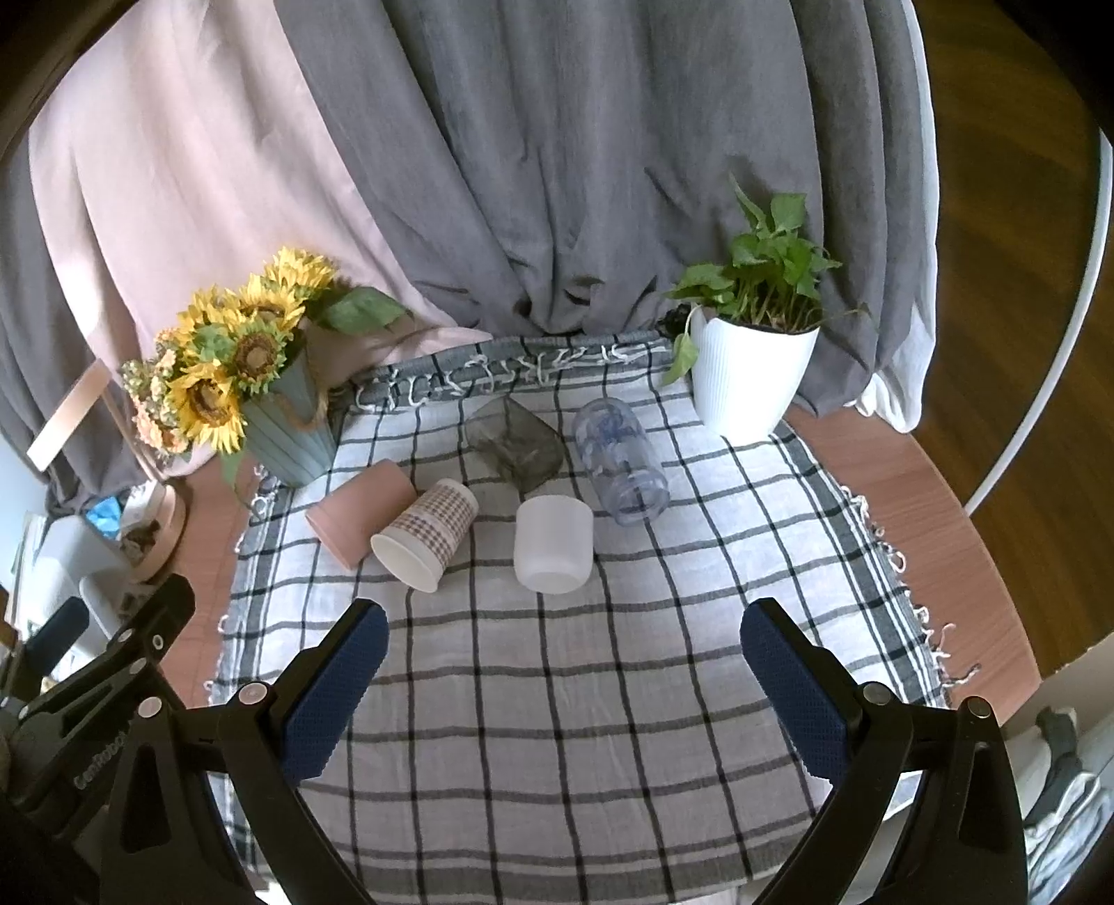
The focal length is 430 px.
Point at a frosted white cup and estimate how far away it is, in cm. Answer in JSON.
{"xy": [551, 526], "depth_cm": 33.9}
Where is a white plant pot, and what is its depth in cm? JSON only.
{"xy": [748, 372], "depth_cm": 38.3}
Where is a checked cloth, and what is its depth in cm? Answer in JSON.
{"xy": [593, 743], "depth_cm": 27.7}
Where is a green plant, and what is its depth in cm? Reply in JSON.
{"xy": [767, 284], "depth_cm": 37.0}
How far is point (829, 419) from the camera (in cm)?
48.3
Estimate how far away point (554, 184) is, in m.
0.401
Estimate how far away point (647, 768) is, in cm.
25.9
